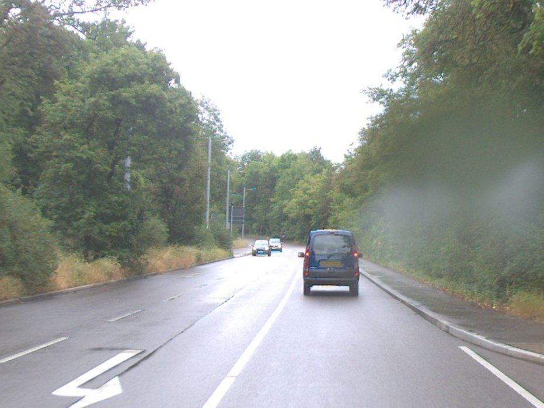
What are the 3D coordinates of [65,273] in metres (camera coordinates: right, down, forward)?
(-5.90, 1.91, 27.75)

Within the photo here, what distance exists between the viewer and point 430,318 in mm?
18401

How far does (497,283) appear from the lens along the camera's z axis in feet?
72.4

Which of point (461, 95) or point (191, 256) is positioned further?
point (191, 256)

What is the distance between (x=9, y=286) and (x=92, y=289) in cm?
646

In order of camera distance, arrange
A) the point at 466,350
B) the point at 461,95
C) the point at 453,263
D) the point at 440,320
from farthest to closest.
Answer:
1. the point at 453,263
2. the point at 461,95
3. the point at 440,320
4. the point at 466,350

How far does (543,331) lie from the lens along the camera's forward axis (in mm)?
14354

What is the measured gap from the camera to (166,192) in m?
52.5

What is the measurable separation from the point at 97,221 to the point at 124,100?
164 inches

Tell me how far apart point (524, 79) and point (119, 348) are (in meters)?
10.1

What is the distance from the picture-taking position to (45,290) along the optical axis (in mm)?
25333

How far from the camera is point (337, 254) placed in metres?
26.3

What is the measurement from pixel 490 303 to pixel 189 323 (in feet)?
25.0

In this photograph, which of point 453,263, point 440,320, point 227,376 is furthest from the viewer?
point 453,263

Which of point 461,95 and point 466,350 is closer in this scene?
point 466,350

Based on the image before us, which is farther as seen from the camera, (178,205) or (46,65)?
(178,205)

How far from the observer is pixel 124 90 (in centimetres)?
3407

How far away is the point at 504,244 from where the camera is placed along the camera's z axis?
2110cm

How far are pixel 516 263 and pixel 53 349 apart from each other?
10141 millimetres

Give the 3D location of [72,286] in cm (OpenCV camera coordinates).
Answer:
(-570, 227, 2771)

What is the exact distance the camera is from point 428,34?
82.6ft

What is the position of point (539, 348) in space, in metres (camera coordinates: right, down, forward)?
(3.61, 1.87, 12.44)

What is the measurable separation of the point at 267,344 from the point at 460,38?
11536mm
